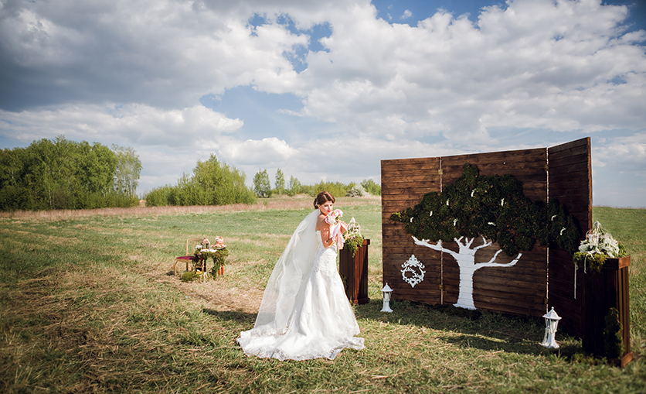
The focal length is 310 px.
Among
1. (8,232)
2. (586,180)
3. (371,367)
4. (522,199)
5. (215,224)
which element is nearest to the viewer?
(371,367)

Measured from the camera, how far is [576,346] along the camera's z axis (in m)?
4.58

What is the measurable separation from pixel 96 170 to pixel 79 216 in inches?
813

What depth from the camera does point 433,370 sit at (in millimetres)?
4023

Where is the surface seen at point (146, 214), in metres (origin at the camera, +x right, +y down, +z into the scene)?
(-18.66, 1.88, 32.44)

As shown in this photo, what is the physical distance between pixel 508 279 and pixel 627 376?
2766 millimetres

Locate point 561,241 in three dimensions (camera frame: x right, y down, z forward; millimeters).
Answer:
(4139, 778, 5328)

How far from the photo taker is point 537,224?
19.1ft

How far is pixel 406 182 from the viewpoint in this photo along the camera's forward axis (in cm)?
709

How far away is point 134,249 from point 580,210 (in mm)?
15420

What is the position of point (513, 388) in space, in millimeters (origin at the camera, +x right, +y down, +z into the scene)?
(2154, 2159, 3471)

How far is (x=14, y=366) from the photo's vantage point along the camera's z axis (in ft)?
14.0

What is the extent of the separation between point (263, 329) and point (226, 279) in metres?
4.48

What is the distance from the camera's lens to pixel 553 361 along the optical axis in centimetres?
411

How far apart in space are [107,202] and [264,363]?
46.4 m

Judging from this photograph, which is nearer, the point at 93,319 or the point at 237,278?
the point at 93,319

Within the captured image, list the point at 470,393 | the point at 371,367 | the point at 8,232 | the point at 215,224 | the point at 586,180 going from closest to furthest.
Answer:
the point at 470,393 → the point at 371,367 → the point at 586,180 → the point at 8,232 → the point at 215,224

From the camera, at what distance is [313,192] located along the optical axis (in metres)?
67.5

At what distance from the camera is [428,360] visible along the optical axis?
170 inches

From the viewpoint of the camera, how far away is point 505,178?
621cm

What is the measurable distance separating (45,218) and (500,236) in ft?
119

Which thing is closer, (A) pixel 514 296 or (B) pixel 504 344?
(B) pixel 504 344

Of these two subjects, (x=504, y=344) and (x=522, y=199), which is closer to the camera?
(x=504, y=344)
